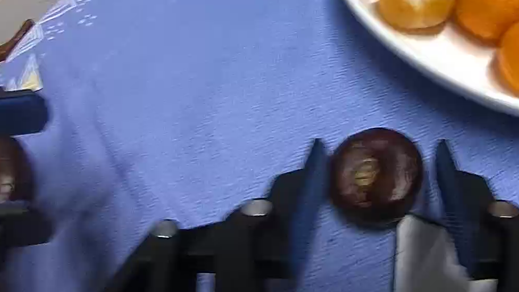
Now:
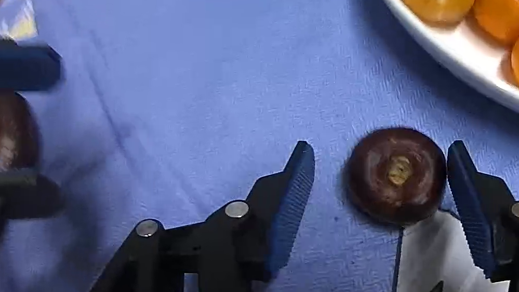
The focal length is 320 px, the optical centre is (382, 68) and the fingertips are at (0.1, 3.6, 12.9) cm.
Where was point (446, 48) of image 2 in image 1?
[422, 59]
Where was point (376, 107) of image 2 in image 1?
[362, 122]
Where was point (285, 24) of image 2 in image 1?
[267, 48]
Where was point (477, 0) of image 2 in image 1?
[457, 0]
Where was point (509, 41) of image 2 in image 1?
[495, 38]
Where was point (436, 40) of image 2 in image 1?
[412, 52]
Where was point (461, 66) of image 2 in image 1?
[440, 76]
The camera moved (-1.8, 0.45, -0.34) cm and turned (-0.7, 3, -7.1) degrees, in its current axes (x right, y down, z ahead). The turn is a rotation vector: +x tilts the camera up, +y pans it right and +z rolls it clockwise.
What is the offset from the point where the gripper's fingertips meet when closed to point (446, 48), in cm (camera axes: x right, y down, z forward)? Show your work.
Same point in image 1: (422, 59)
Lens distortion: small
Corrected for the turn = (422, 59) rotated by (0.7, -3, 7.1) degrees = (406, 59)
Disparity in x = 406 - 446 = -40 px
Pixels from centre = 406 - 382 = 24 px
Depth = (focal length × move right - pixels from centre × move ahead) / disparity = (320 × (-1.8) - 24 × (-0.34)) / (-40) = (-576 - (-8.16)) / (-40) = -567.84 / (-40) = 14.2 cm
Right of the camera = (x - centre x) × depth / focal length = (446 - 382) × 14.2 / 320 = 2.8 cm
Down from the camera = (y - centre y) × depth / focal length = (48 - 68) × 14.2 / 320 = -0.9 cm
From the fingertips = (right, down, depth) - fingertips = (2.8, -0.9, 14.2) - (0.1, 3.6, 12.9) = (2.7, -4.5, 1.3) cm
Between the fingers? no
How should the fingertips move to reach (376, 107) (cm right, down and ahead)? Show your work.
Same point in image 1: (362, 122)
Lens distortion: small
Corrected for the turn = (362, 122) rotated by (0.7, -3, 7.1) degrees = (339, 114)
Disparity in x = 339 - 376 = -37 px
Pixels from centre = 339 - 382 = -43 px
Depth = (focal length × move right - pixels from centre × move ahead) / disparity = (320 × (-1.8) - (-43) × (-0.34)) / (-37) = (-576 - 14.62) / (-37) = -590.62 / (-37) = 16.0 cm
Right of the camera = (x - centre x) × depth / focal length = (376 - 382) × 16.0 / 320 = -0.3 cm
Down from the camera = (y - centre y) × depth / focal length = (107 - 68) × 16.0 / 320 = 1.9 cm
From the fingertips = (right, down, depth) - fingertips = (-0.3, 1.9, 16.0) - (0.1, 3.6, 12.9) = (-0.4, -1.7, 3.1) cm
Between the fingers? no
